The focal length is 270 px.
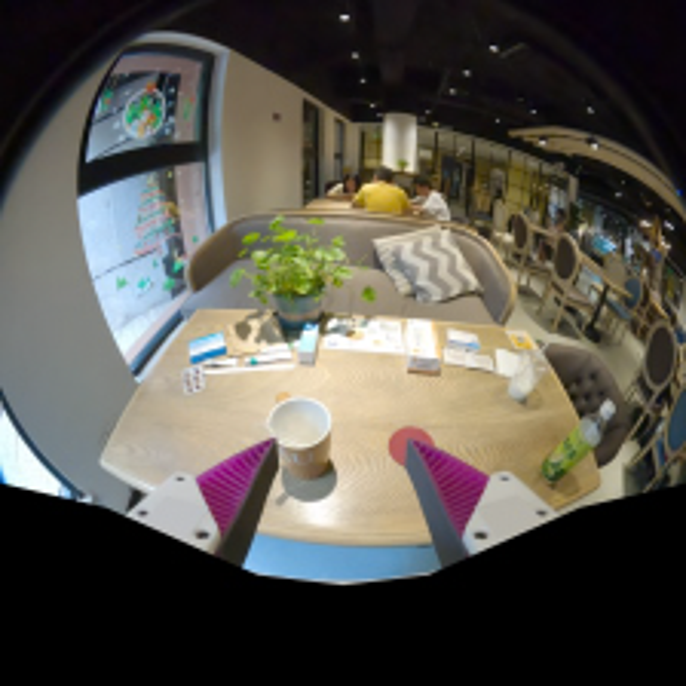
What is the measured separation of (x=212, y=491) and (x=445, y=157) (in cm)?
677.5

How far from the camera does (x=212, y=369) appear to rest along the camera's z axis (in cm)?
61.2

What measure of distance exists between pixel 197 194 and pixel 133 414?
164.8cm

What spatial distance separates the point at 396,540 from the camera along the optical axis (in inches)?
12.75

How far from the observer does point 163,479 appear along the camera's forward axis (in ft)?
1.197

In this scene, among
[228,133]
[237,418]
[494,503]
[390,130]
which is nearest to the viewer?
[494,503]

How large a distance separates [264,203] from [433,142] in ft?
15.922

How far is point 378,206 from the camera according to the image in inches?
84.47

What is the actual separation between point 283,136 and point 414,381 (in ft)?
9.912

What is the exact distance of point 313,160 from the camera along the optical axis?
3.751 meters

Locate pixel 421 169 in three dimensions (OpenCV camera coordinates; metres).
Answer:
(1.768, -3.971, 5.073)

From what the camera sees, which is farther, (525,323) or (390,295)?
(525,323)

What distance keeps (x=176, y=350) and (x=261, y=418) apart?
37.6 centimetres

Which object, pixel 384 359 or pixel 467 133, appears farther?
pixel 467 133

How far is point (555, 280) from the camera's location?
6.549 ft

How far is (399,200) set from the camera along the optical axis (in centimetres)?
214.2

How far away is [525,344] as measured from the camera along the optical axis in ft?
2.408

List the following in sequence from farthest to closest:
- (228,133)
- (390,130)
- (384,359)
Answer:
(390,130)
(228,133)
(384,359)

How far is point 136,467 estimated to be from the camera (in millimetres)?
367

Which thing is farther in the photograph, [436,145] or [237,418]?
[436,145]

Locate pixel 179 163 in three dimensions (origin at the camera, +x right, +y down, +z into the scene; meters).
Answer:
(-1.053, -1.131, 1.146)

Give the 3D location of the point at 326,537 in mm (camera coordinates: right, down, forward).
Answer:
(-29, 301, 329)

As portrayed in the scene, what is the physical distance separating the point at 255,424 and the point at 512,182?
7123mm
